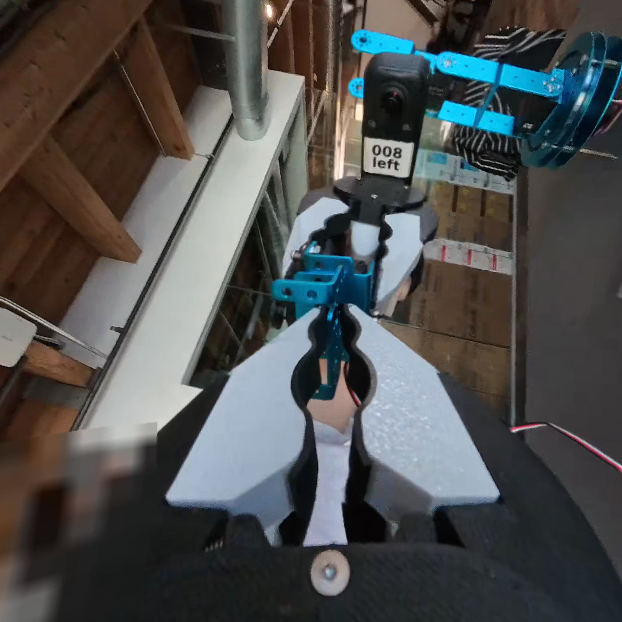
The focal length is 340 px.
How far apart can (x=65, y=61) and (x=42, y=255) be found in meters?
1.247

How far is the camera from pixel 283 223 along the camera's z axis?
4896 mm

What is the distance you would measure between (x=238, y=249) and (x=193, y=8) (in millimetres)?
2237

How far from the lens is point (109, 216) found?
2.583 m

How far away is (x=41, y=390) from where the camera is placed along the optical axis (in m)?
2.512

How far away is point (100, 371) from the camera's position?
241.7 cm

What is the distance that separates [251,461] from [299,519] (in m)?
0.335

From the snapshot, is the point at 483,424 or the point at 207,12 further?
the point at 207,12

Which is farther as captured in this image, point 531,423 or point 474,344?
point 474,344

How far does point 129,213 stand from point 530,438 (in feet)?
11.479

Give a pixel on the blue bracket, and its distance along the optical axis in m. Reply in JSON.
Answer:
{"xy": [316, 286], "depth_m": 0.133}

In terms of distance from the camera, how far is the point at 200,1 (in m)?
3.337

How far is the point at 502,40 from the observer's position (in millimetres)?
1673

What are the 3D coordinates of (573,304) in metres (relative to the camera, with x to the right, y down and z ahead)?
(0.289, -0.005, 0.354)

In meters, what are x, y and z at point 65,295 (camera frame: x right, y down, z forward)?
(-1.824, -0.091, 2.727)

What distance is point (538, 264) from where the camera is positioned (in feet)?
1.487

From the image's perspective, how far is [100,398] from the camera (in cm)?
245.5

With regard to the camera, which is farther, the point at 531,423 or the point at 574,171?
the point at 574,171
